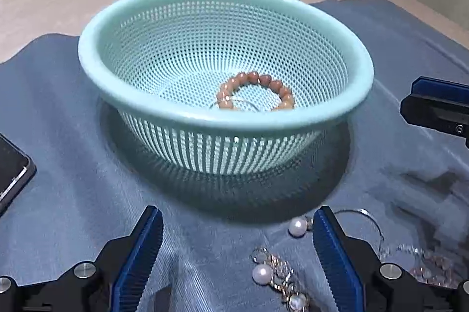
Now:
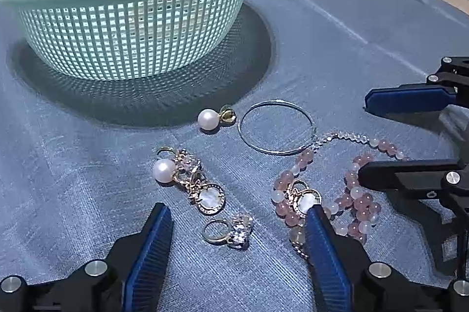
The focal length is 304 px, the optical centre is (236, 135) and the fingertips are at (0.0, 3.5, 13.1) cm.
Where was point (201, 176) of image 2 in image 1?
[293, 283]
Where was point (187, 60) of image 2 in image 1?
[280, 163]
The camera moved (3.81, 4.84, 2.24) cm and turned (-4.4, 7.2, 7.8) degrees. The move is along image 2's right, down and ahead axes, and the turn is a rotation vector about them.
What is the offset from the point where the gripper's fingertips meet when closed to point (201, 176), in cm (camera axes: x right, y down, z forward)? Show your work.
In image 1: (293, 283)
Lens distortion: too large to triangulate
Estimated depth ≈ 14.5 cm
Right of the camera = (x - centre x) × depth / focal length = (201 - 236) × 14.5 / 304 = -1.7 cm
Down from the camera = (y - centre y) × depth / focal length = (176 - 135) × 14.5 / 304 = 2.0 cm
Offset = (right, down, depth) - fingertips = (-1.7, 2.0, 14.5) - (0.0, 3.5, 13.1) = (-1.7, -1.5, 1.4) cm
Between the fingers? no
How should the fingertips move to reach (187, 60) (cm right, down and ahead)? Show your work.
In image 1: (280, 163)
Lens distortion: small
Without the rotation = (280, 163) rotated by (4.4, -7.2, -7.8) degrees = (243, 136)
Shift in y = 136 - 60 = 76 px
Pixels from centre = 136 - 135 = 1 px
Depth = (focal length × move down - pixels from centre × move ahead) / shift = (304 × 4.84 - 1 × 2.24) / 76 = (1471.36 - 2.24) / 76 = 1469.12 / 76 = 19.3 cm
Right of the camera ≈ -3.2 cm
Down from the camera ≈ -4.9 cm
Offset = (right, down, depth) - fingertips = (-3.2, -4.9, 19.3) - (0.0, 3.5, 13.1) = (-3.2, -8.4, 6.2) cm
Between the fingers? no
